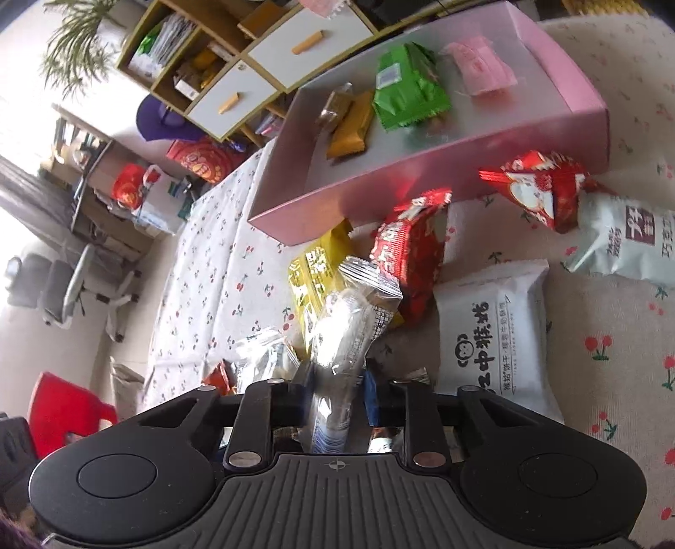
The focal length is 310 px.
Prompt: What's the length of the vector from pixel x=152, y=267 to pixel x=226, y=131? I need it in meters.
Response: 1.188

Prompt: Pick the nearer of pixel x=351, y=61 and pixel x=233, y=128.
Response: pixel x=351, y=61

Prompt: Is the distance from the camera to pixel x=226, y=131 greater than the distance to pixel x=152, y=267?
Response: no

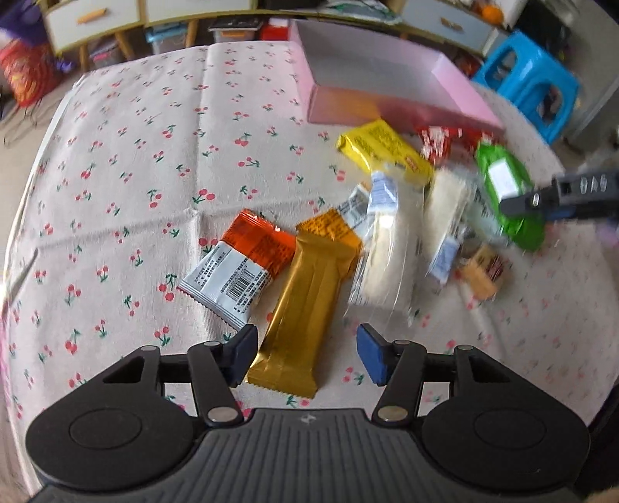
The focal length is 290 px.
Prompt: What's the length of the vector from pixel x=460, y=147 to pixel x=514, y=226? I need it in meters.
Response: 0.150

Prompt: Pick the nearer of pixel x=542, y=344 and pixel x=243, y=304.
Response: pixel x=243, y=304

Prompt: Is the distance from the camera to pixel x=298, y=53 greater than the distance to pixel x=514, y=226?
Response: yes

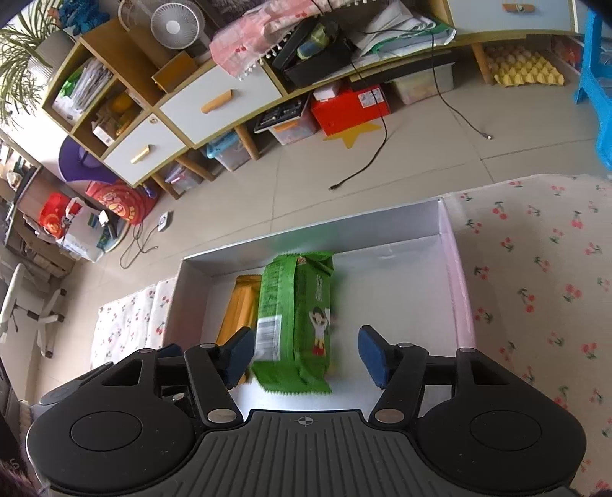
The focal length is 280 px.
Prompt: What's the length of the vector from pixel x=213, y=239 to pixel x=127, y=285? I need it in meters.
Response: 0.555

Prompt: Is the distance from the camera to pixel x=166, y=289 greater than the distance to pixel x=218, y=208?
Response: no

